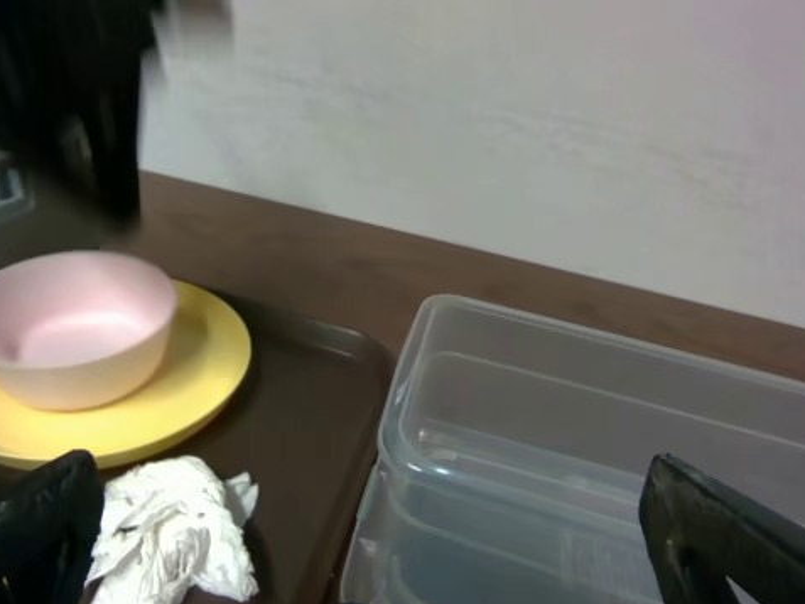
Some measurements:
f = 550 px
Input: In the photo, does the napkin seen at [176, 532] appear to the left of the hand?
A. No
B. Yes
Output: B
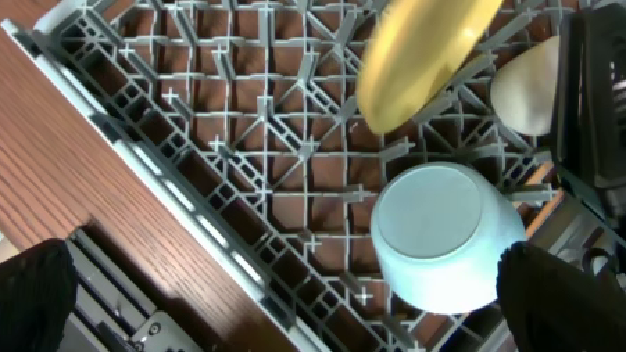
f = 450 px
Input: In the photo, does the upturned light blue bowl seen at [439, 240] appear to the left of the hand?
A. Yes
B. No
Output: B
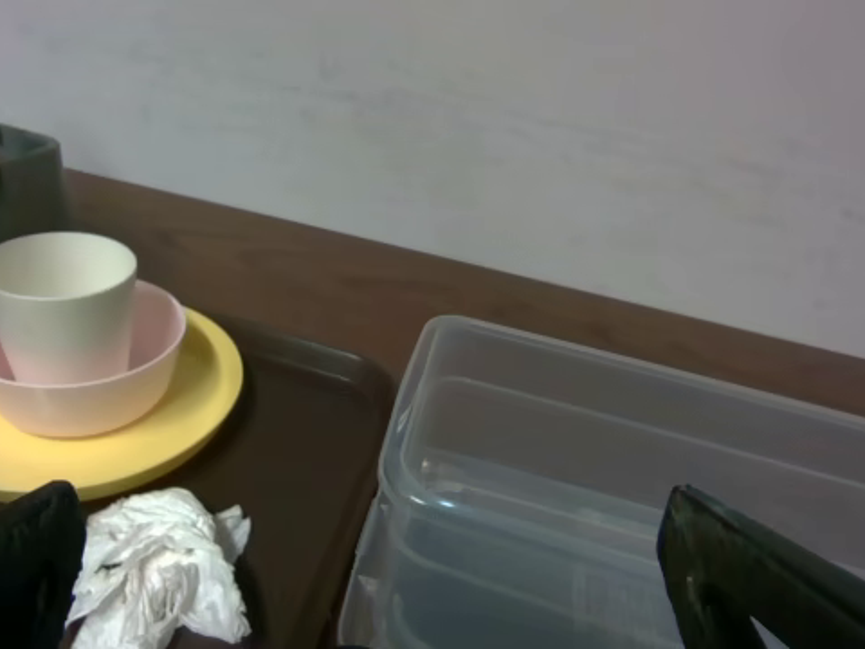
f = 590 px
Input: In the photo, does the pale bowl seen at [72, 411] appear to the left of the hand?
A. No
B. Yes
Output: B
